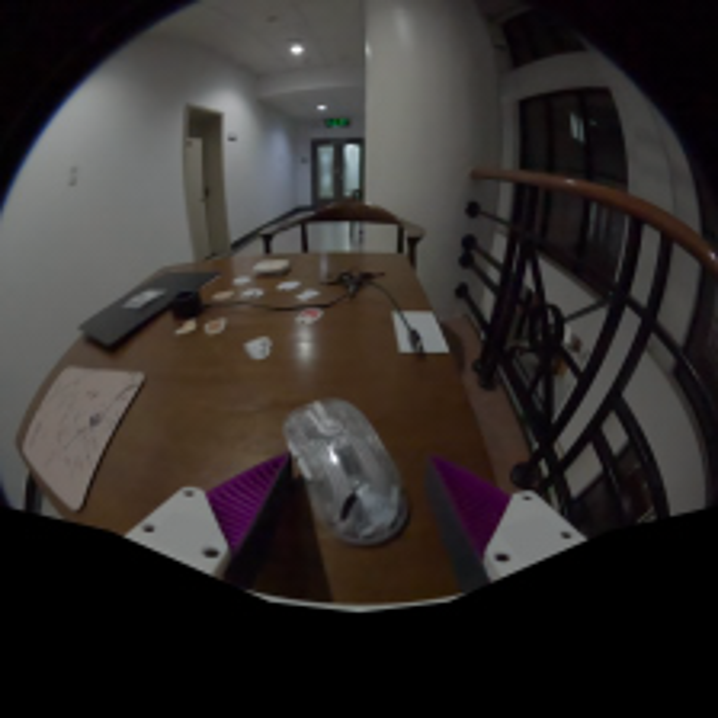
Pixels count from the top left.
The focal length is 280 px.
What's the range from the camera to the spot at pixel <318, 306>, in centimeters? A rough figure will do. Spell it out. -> forty-two centimetres
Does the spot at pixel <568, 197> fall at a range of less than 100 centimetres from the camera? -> no
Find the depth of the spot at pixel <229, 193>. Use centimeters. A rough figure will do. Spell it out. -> three hundred seven centimetres
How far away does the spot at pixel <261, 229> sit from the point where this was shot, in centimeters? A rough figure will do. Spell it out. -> four hundred forty-five centimetres
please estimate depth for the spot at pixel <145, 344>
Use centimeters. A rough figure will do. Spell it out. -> thirty-three centimetres
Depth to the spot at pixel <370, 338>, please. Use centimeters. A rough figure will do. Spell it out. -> thirty-five centimetres
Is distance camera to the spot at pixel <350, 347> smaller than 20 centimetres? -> no
